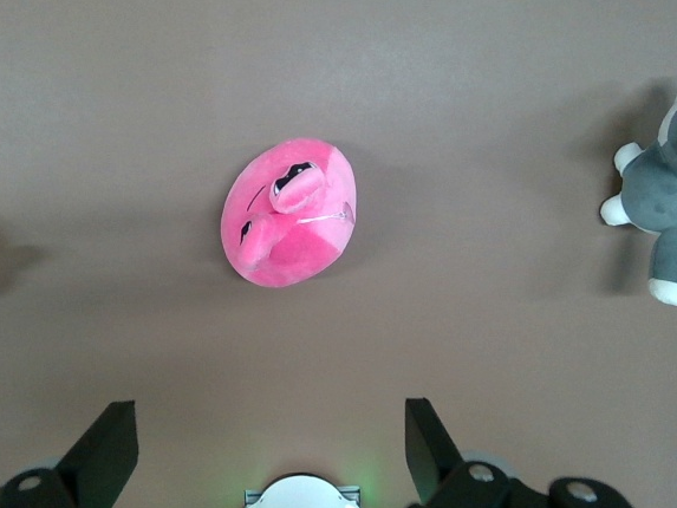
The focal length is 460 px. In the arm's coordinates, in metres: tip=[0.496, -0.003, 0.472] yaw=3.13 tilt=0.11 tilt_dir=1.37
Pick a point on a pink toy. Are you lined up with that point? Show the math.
Pink toy: at (288, 212)
Going straight down, the gripper lands at: (294, 227)
Gap right in the picture ≈ -0.004 m
Gap up in the picture ≈ 0.021 m
Picture right, in the arm's axes = (cos(yaw), sin(yaw)) = (cos(3.13), sin(3.13)) = (-1.000, 0.012)
Picture up, in the arm's axes = (-sin(yaw), cos(yaw)) = (-0.012, -1.000)
Move = gap right * picture right + gap up * picture up = -0.004 * (-1.000, 0.012) + 0.021 * (-0.012, -1.000) = (0.004, -0.021) m
Goal = tip + move = (0.496, -0.003) + (0.004, -0.021) = (0.500, -0.024) m
Distance to move = sqrt(0.004^2 + (-0.021)^2) = 0.021 m
Lined up (within 0.02 m)? 0.021 >= 0.02, so no
